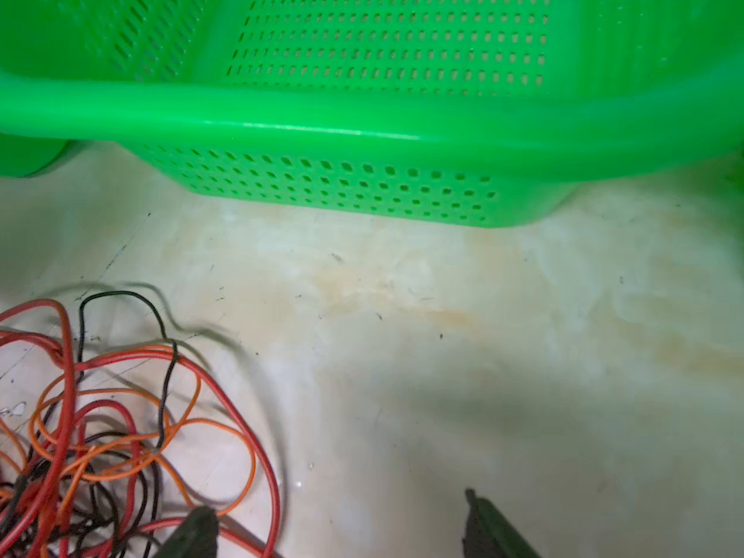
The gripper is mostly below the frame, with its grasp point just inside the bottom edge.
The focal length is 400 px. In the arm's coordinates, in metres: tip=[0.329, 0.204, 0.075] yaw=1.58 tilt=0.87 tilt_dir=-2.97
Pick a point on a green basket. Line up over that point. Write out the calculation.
Green basket: pixel (291, 115)
Where the gripper would land: (367, 516)
Gap right in the picture ≈ -0.002 m
Gap up in the picture ≈ 0.083 m
Picture right, in the arm's axes = (cos(yaw), sin(yaw)) = (cos(1.58), sin(1.58)) = (-0.009, 1.000)
Picture up, in the arm's axes = (-sin(yaw), cos(yaw)) = (-1.000, -0.009)
Move = gap right × picture right + gap up × picture up = -0.002 × (-0.009, 1.000) + 0.083 × (-1.000, -0.009) = (-0.083, -0.003) m
Target = tip + move = (0.329, 0.204) + (-0.083, -0.003) = (0.246, 0.201) m
Distance to move = √((-0.083)² + (-0.003)²) = 0.083 m
Lined up to begin with (within 0.02 m)? 0.083 ≥ 0.02, so no
